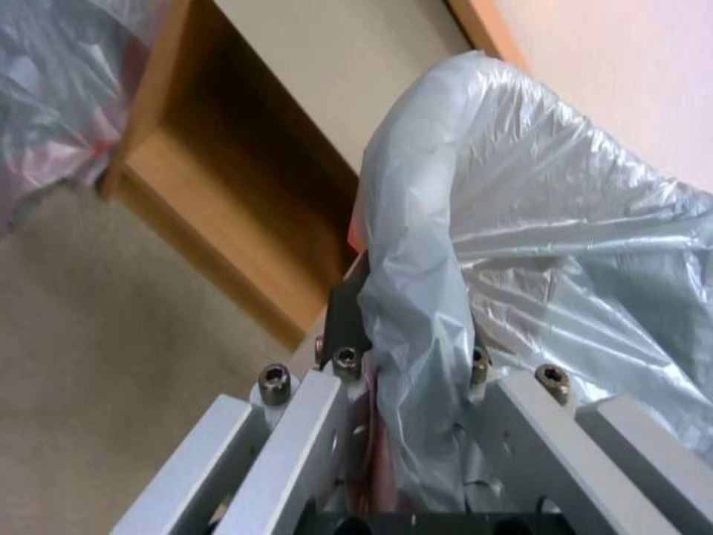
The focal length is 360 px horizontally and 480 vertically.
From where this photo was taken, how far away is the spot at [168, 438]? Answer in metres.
About 0.419 m
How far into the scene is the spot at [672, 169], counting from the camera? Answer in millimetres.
About 674 mm
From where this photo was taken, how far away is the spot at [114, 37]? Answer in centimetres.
About 37.8 cm
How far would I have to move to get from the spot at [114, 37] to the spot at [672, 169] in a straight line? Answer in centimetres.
About 90.9 cm
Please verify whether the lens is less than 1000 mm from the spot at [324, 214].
Yes
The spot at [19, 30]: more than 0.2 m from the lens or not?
Yes
